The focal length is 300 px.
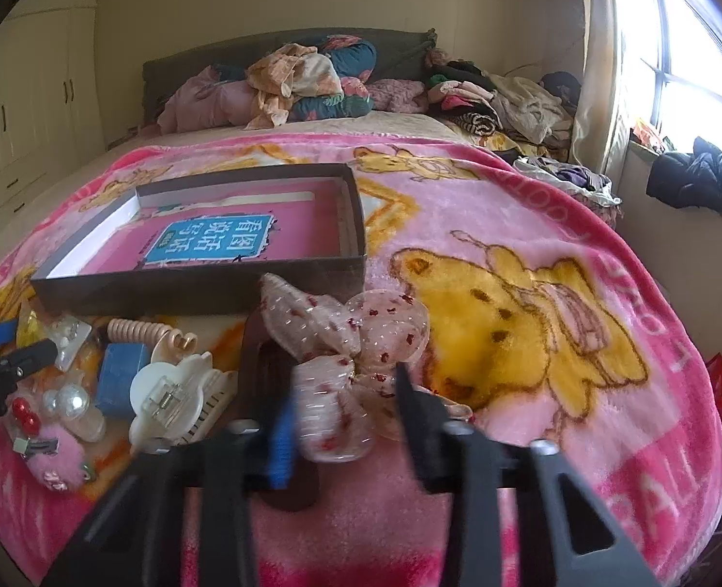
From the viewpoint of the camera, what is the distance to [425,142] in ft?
2.081

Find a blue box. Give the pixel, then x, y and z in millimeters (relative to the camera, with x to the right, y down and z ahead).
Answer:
[120,371], at (-130, 42, 118)

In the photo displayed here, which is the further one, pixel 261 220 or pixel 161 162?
pixel 161 162

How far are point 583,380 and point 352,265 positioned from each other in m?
0.172

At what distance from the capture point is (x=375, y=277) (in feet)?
0.705

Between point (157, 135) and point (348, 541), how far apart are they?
6.251 ft

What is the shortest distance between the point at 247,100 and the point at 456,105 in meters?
1.034

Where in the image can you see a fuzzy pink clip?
[57,458]

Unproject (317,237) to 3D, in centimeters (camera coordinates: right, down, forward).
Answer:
(-3.8, -5.1, 26.2)

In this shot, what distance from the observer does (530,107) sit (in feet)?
3.802

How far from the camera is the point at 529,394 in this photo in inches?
5.32

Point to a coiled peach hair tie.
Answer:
(144, 332)

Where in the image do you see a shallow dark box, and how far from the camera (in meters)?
[197, 288], 0.162 meters

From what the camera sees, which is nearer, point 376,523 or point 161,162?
point 376,523

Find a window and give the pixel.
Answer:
[691,75]

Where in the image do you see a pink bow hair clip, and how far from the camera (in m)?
[347, 366], 0.111 m

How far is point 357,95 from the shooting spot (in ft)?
3.333

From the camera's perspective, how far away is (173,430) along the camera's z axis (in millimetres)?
96

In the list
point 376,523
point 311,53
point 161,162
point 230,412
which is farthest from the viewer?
point 311,53

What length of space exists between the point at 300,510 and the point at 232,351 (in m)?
0.098

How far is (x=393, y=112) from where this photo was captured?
1.350m

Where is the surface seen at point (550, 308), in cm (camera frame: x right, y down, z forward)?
(14.3, 1.1, 19.2)

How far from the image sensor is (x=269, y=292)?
13.6 centimetres
